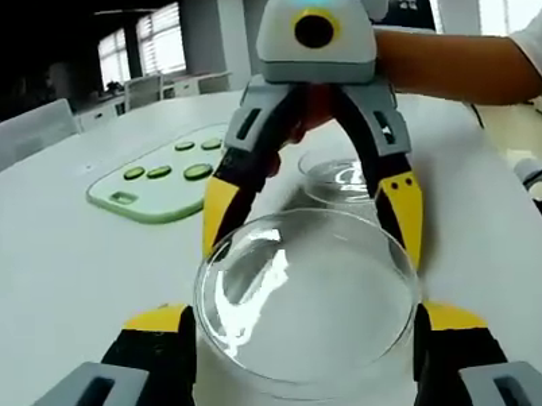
Question: What is the distance between the camera and point x=461, y=324 in cm? Roughly is fine.
Answer: 8 cm.

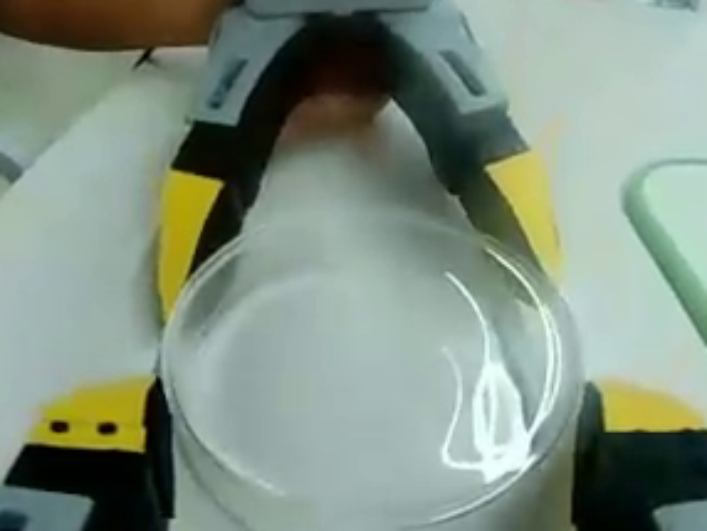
Question: What is the distance between the camera and point x=557, y=151 in cm? Roughly is fine.
Answer: 24 cm.

